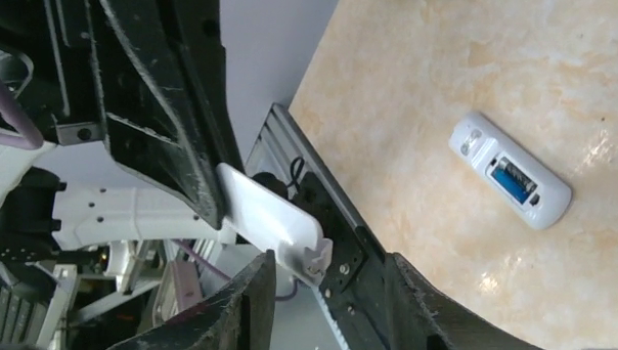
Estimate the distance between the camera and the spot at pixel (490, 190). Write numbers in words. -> Forty-two centimetres
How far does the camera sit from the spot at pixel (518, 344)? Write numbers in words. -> Seven centimetres
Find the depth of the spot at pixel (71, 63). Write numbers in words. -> Twenty-one centimetres
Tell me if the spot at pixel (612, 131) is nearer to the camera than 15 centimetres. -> Nope
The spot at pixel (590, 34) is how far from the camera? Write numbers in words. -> Thirty-six centimetres
